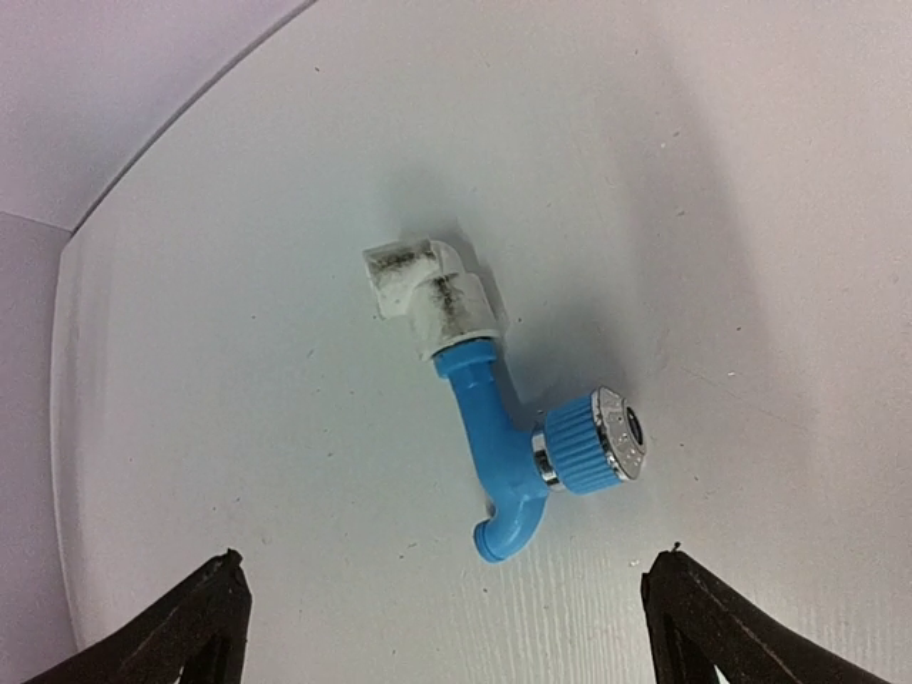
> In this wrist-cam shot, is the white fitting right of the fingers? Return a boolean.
false
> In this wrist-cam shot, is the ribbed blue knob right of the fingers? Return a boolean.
true
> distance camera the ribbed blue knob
That's 0.171 m.
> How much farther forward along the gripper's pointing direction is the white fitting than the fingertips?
Looks like 0.159 m.
